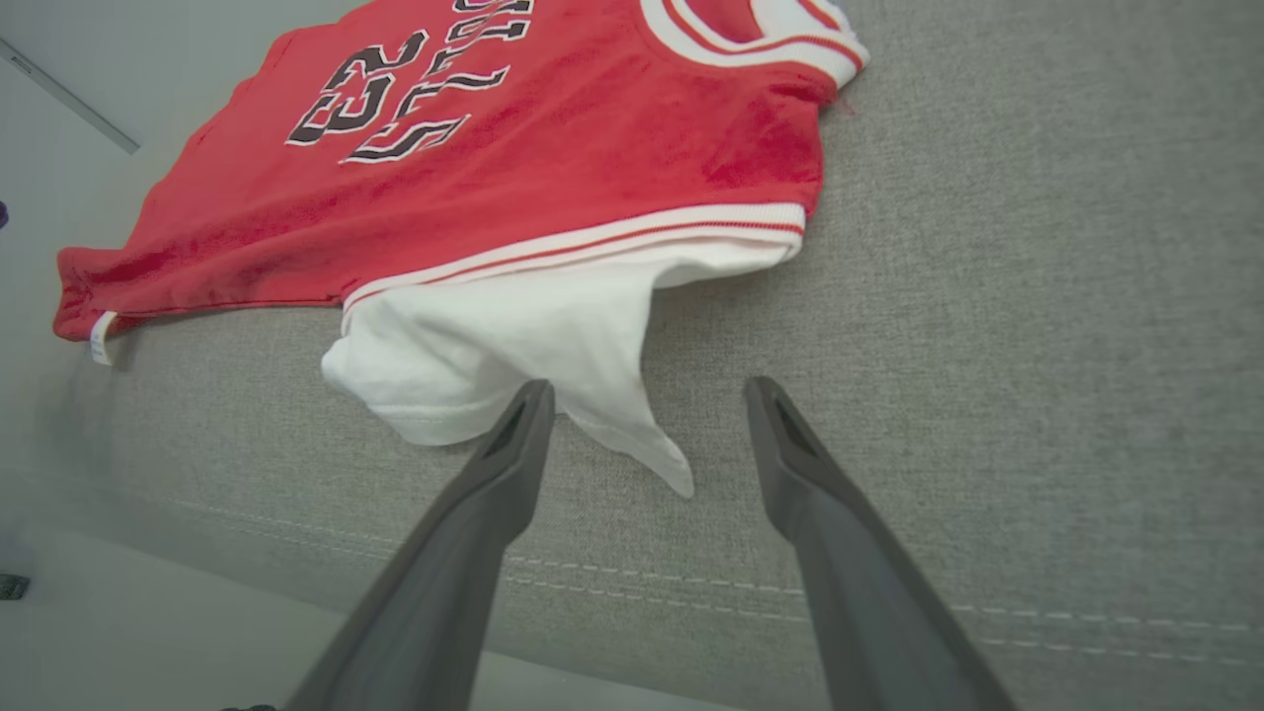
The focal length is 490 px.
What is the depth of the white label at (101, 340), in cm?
30.4
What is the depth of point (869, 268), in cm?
13.4
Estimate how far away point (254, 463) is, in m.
0.207
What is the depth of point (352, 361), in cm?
16.3
